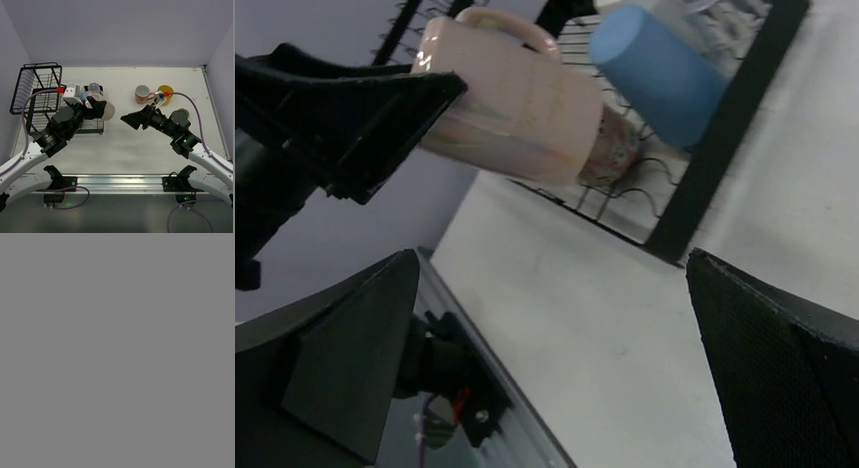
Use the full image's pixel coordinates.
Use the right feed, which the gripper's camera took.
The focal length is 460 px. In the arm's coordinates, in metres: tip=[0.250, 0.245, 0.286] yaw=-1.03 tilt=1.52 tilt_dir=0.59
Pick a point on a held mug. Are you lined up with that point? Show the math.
Held mug: pixel (516, 104)
Going straight down, the gripper lands at: (838, 386)
Gap right in the picture ≈ -0.059 m
Gap up in the picture ≈ 0.132 m
Picture right, in the arm's axes = (cos(yaw), sin(yaw)) = (cos(-1.03), sin(-1.03)) = (0.515, -0.857)
Picture up, in the arm's axes = (-sin(yaw), cos(yaw)) = (0.857, 0.515)
Move = gap right * picture right + gap up * picture up = -0.059 * (0.515, -0.857) + 0.132 * (0.857, 0.515) = (0.083, 0.119) m
Target = tip + move = (0.250, 0.245) + (0.083, 0.119) = (0.333, 0.364) m
Distance to move = sqrt(0.083^2 + 0.119^2) = 0.145 m
Lined up (within 0.02 m)? 0.145 >= 0.02, so no
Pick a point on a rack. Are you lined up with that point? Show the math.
Rack: pixel (733, 127)
Going straight down, the gripper lands at: (838, 386)
Gap right in the picture ≈ -0.001 m
Gap up in the picture ≈ 0.206 m
Picture right, in the arm's axes = (cos(yaw), sin(yaw)) = (cos(-1.03), sin(-1.03)) = (0.515, -0.857)
Picture up, in the arm's axes = (-sin(yaw), cos(yaw)) = (0.857, 0.515)
Move = gap right * picture right + gap up * picture up = -0.001 * (0.515, -0.857) + 0.206 * (0.857, 0.515) = (0.176, 0.107) m
Target = tip + move = (0.250, 0.245) + (0.176, 0.107) = (0.426, 0.352) m
Distance to move = sqrt(0.176^2 + 0.107^2) = 0.206 m
Lined up (within 0.02 m)? 0.206 >= 0.02, so no
